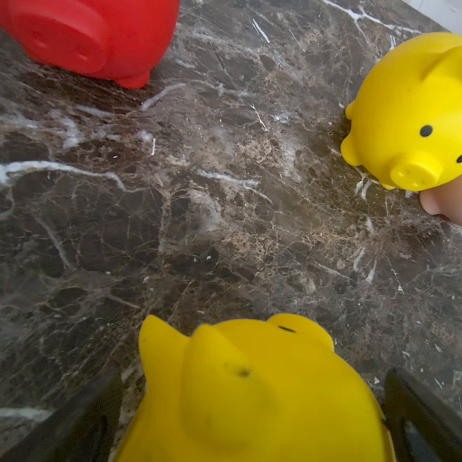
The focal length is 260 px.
Input: Left or right of the gripper: the red piggy bank?
Output: left
Input: For the TCP to reach the pig near (428,113), what translation is needed in the TCP frame? Give it in inches.
Output: right by 4.8 in, up by 3.0 in and forward by 5.2 in
Input: How far ahead of the fingertips, along the approach axis, is the red piggy bank? Give it in inches.
Output: 3.4 in
Input: In the end effector frame, what up/down move lines me up with the red piggy bank? Give it in inches.
Output: up by 4.3 in
